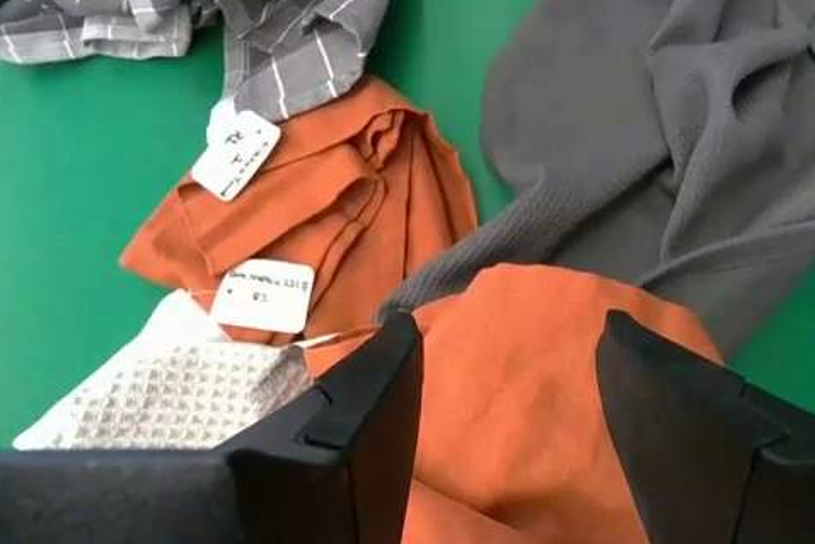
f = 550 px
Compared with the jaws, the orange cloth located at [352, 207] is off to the left.
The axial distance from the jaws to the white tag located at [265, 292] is 0.16 m.
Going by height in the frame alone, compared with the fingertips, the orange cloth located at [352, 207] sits higher.
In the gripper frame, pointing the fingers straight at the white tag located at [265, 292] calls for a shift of 0.11 m to the left and 0.06 m down.
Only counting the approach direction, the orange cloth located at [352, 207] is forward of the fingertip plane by 0.19 m.
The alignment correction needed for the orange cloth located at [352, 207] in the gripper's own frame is 0.07 m to the left and 0.03 m down.
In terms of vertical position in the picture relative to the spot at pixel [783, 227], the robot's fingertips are further down.
